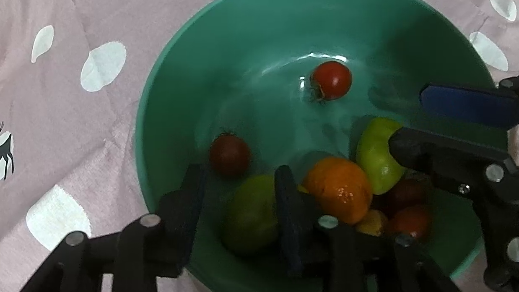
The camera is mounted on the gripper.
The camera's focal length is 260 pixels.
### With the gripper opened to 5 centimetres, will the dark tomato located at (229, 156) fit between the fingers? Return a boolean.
True

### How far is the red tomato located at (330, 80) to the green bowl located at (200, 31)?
9.8 centimetres.

